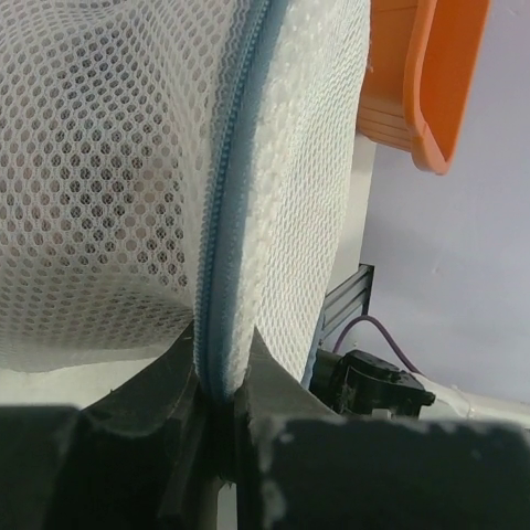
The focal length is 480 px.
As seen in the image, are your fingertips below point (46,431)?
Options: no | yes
no

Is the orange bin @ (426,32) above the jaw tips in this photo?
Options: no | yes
yes

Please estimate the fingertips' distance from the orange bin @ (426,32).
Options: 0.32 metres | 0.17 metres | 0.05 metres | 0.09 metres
0.32 metres

